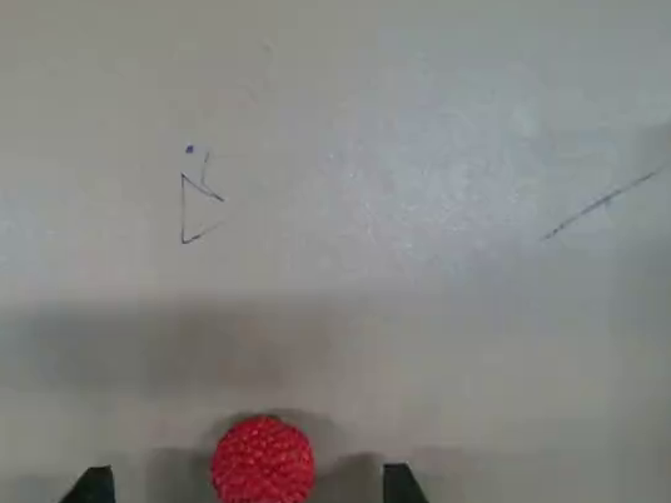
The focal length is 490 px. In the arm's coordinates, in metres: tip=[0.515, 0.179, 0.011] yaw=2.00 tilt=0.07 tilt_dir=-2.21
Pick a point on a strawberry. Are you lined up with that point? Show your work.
Strawberry: pixel (263, 468)
Where the gripper would land: (253, 470)
Offset right in the image ≈ 0.005 m
Offset up in the image ≈ 0.006 m
Image right, in the arm's axes = (cos(yaw), sin(yaw)) = (cos(2.00), sin(2.00)) = (-0.416, 0.909)
Image up, in the arm's axes = (-sin(yaw), cos(yaw)) = (-0.909, -0.416)
Move = offset right × image right + offset up × image up = 0.005 × (-0.416, 0.909) + 0.006 × (-0.909, -0.416) = (-0.008, 0.002) m
Goal = tip + move = (0.515, 0.179) + (-0.008, 0.002) = (0.507, 0.181) m
Length of the move = √((-0.008)² + 0.002²) = 0.008 m
Lined up (within 0.02 m)? 0.008 < 0.02, so yes
